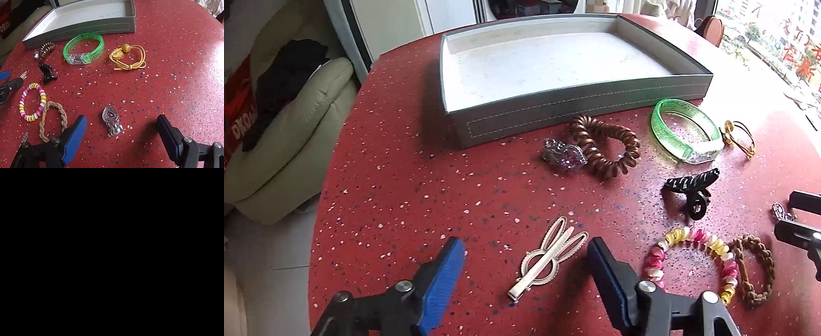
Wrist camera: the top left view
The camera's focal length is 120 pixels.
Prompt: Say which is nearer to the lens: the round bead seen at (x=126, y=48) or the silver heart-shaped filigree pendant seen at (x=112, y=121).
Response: silver heart-shaped filigree pendant

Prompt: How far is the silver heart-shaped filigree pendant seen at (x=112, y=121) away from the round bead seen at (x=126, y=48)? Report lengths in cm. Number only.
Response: 11

